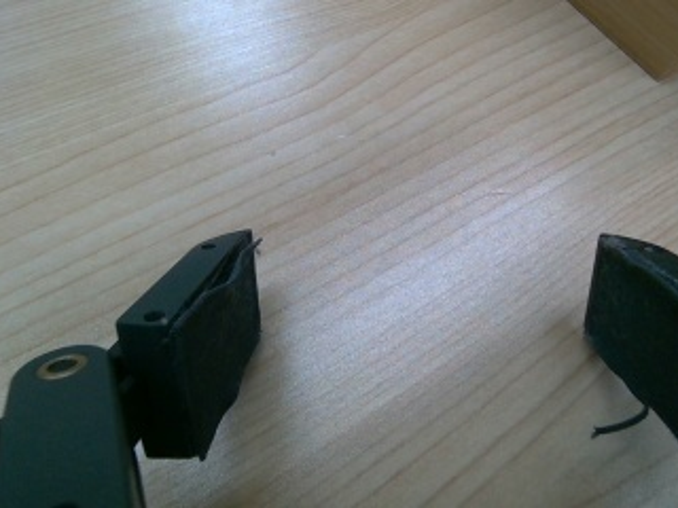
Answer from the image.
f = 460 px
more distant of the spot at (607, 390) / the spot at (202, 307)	The spot at (607, 390).
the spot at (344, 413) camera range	98mm.
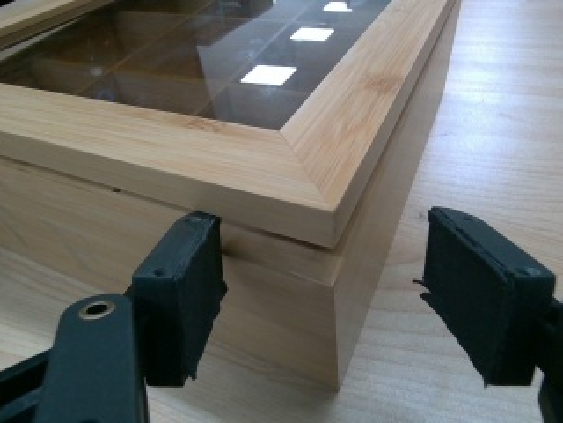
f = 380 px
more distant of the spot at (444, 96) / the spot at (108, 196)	The spot at (444, 96).
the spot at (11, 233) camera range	199mm.
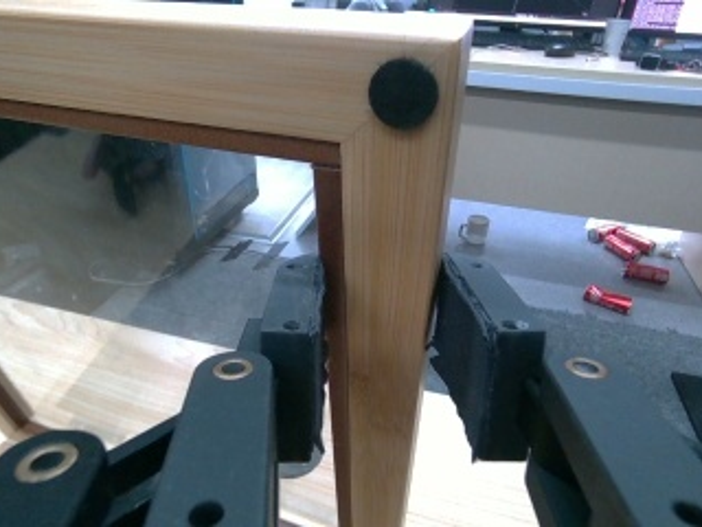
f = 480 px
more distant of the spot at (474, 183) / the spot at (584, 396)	The spot at (474, 183).
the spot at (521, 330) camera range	74mm.
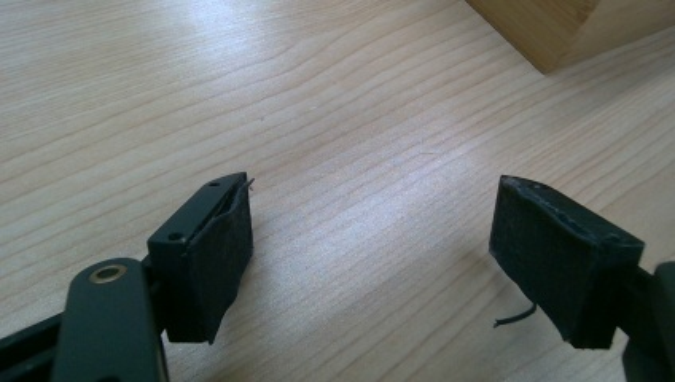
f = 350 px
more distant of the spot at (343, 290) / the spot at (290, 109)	The spot at (290, 109).
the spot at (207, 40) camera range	147mm.
